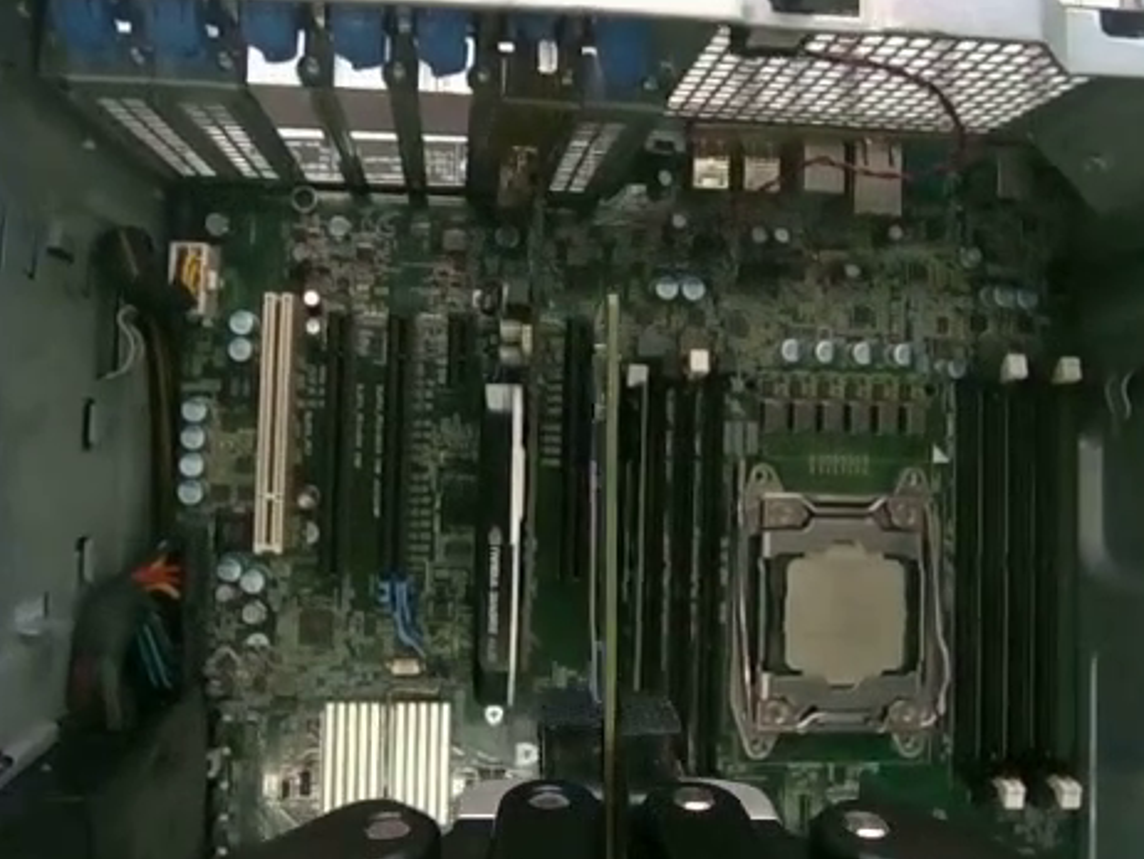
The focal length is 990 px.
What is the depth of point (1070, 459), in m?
0.36
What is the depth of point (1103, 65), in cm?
22.4
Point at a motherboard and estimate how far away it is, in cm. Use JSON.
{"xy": [682, 474], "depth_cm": 34.5}
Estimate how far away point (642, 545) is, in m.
0.34
